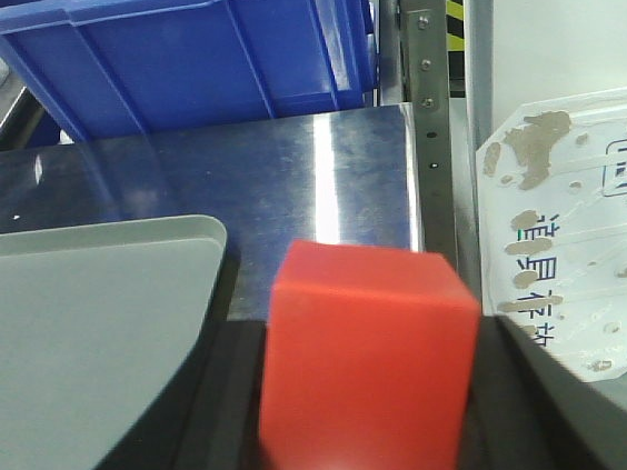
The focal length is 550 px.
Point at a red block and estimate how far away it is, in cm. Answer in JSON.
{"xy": [374, 325], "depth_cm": 9.0}
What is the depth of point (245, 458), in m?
0.078
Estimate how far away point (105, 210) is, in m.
0.477
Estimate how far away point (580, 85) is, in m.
0.750
